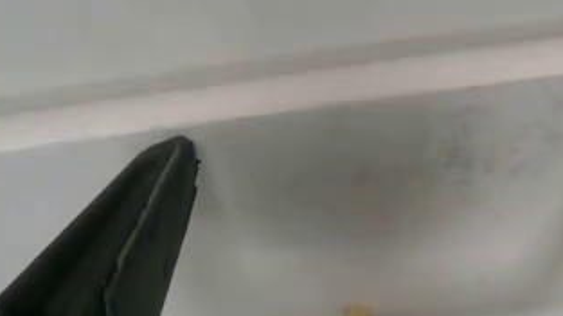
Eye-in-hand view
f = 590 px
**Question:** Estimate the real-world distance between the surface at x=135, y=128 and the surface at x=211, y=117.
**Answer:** 1.8 centimetres

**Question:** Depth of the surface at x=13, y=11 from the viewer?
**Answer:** 13.3 centimetres

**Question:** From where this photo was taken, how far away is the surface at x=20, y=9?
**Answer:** 13.2 centimetres

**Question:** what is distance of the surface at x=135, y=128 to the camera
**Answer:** 13.8 centimetres

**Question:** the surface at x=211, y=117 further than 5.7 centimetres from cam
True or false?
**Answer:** true

